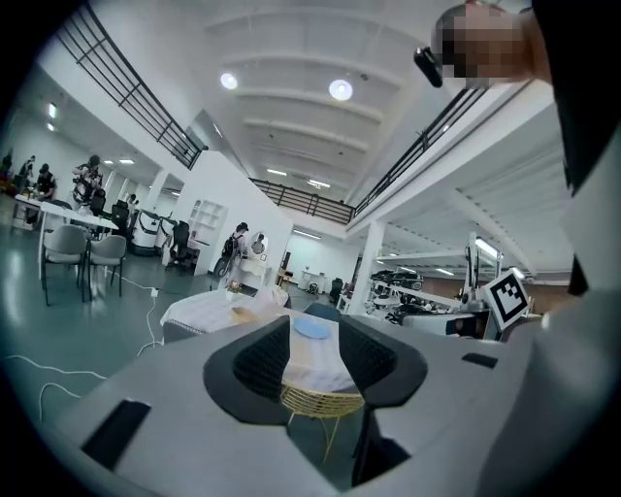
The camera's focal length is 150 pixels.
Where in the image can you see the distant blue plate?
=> 313,328
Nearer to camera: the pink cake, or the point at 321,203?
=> I don't see a pink cake.
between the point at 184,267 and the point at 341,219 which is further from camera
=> Of the point at 184,267 and the point at 341,219, the more distant from the viewpoint is the point at 341,219.
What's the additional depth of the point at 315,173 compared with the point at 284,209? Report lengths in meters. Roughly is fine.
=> The additional distance from the camera to the point at 315,173, beyond the point at 284,209, is 2.4 meters.
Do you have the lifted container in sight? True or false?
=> False
